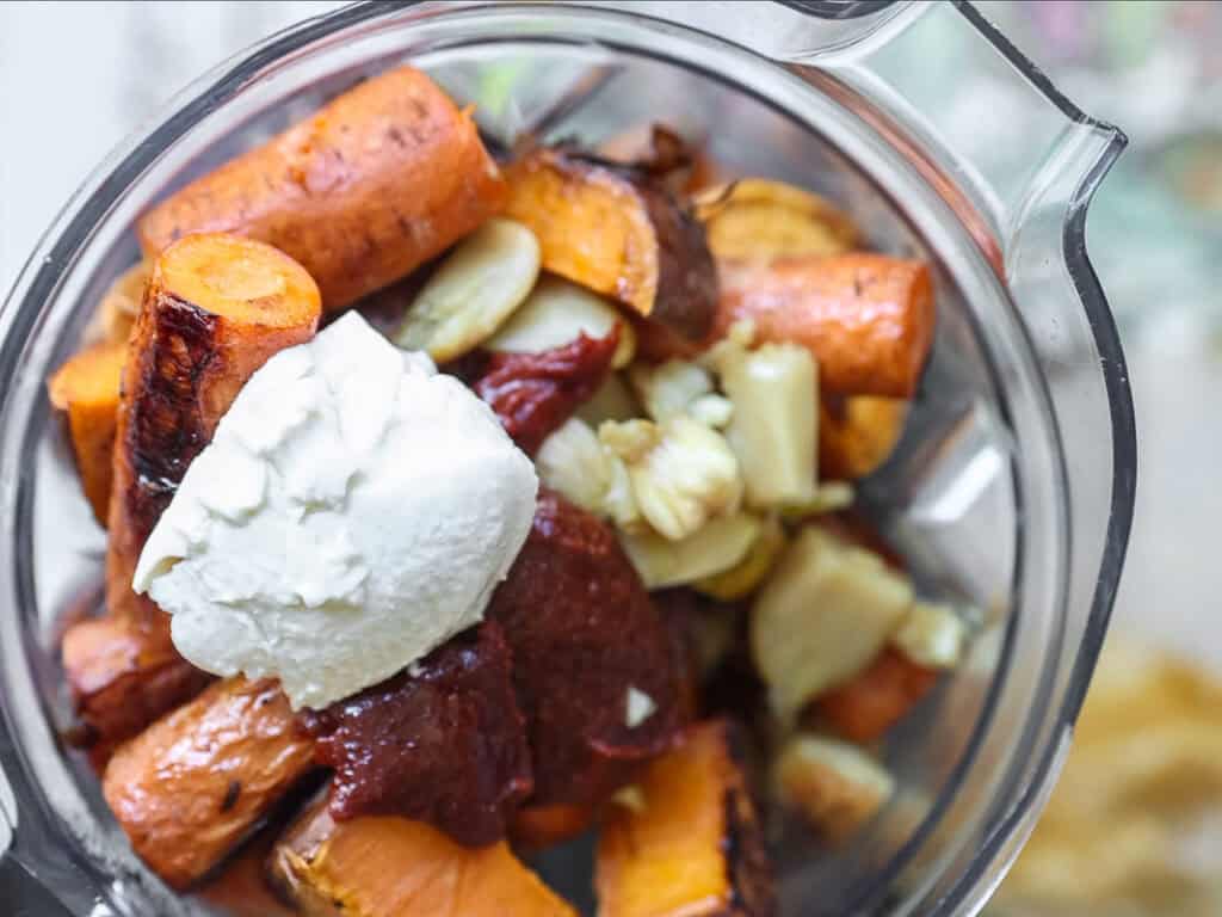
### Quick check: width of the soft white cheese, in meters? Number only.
0.046

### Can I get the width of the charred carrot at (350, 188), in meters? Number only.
0.025

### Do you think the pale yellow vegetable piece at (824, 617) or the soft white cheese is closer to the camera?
soft white cheese

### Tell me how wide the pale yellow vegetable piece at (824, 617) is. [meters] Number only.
0.020

